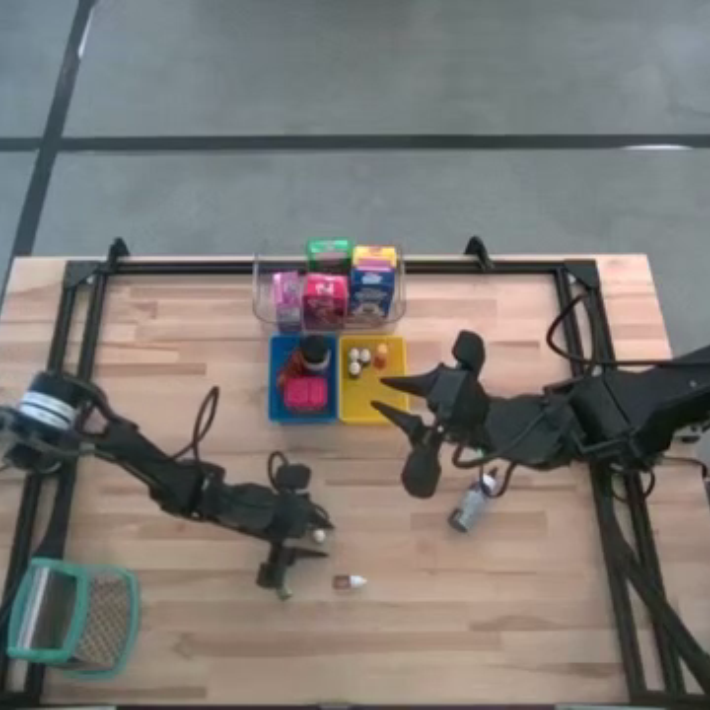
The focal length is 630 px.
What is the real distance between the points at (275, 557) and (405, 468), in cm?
36.4
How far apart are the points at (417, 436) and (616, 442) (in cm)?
19.6
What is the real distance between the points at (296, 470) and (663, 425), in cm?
52.0
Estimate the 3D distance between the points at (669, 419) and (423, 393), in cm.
36.6
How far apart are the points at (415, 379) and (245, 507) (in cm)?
29.1
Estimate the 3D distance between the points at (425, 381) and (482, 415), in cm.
8.0
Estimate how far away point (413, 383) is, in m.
0.716
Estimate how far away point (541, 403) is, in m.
0.571
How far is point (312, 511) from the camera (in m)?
0.973
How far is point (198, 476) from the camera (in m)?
0.885
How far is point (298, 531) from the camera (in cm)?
88.1
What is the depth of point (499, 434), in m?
0.575
